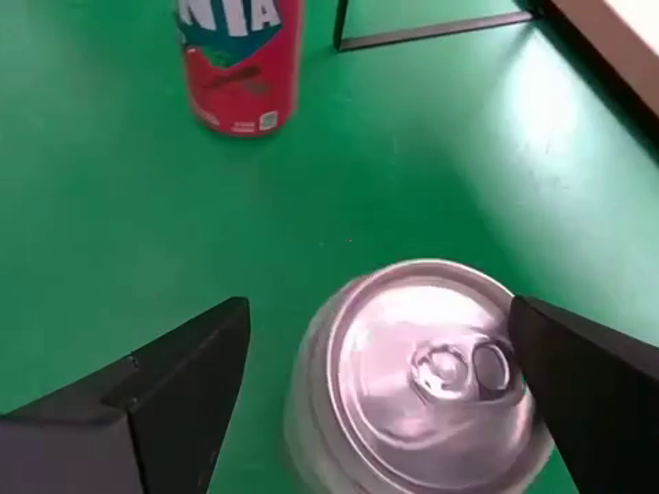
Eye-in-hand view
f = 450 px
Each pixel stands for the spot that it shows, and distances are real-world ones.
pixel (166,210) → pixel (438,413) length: 194 millimetres.
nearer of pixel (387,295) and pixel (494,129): Pixel (387,295).
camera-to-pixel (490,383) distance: 103 millimetres.
